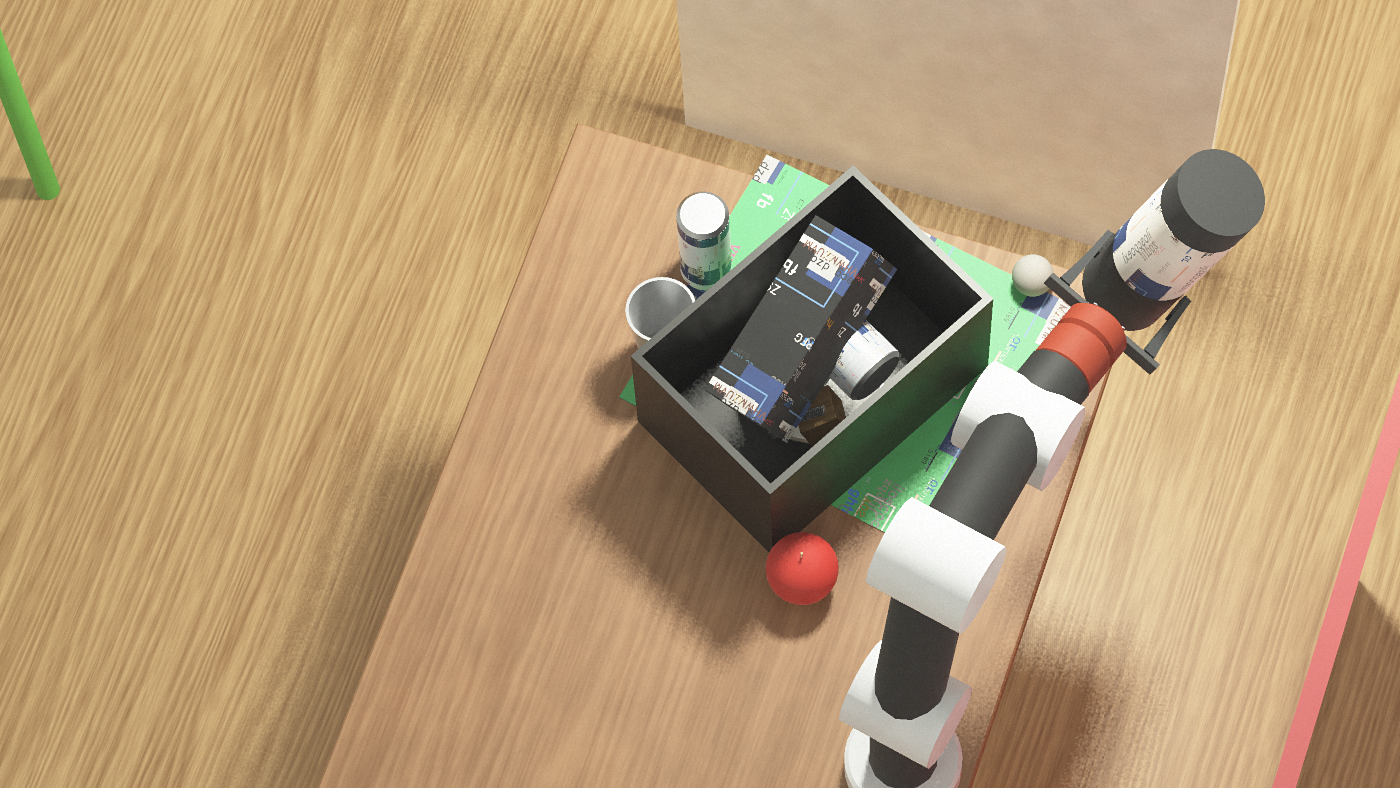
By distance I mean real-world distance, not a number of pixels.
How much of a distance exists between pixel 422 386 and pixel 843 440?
0.992m

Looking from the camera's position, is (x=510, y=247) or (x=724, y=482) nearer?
(x=724, y=482)

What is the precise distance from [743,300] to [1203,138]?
714mm

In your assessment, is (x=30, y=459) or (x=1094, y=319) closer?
(x=1094, y=319)

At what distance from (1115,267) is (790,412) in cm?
35.3

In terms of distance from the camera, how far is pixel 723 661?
4.446 meters

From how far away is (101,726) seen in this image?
510.2cm

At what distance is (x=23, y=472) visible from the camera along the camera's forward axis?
522.5 centimetres

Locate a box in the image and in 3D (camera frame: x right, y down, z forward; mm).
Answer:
[801, 328], at (98, -64, 4347)

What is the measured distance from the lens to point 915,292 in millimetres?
4555

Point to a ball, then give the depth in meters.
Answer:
[1031,275], 4.551 meters

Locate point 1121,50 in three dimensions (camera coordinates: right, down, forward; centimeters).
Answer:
(45.4, -37.0, 482.7)

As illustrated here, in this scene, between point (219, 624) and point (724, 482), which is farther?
point (219, 624)

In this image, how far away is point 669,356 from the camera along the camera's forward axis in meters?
4.449

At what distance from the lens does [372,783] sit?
14.461 ft

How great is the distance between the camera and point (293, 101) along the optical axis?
5401mm

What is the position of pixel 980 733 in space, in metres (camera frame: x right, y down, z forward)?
(0.276, 0.334, 4.410)

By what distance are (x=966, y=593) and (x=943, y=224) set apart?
1421mm

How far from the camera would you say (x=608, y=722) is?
4.425m
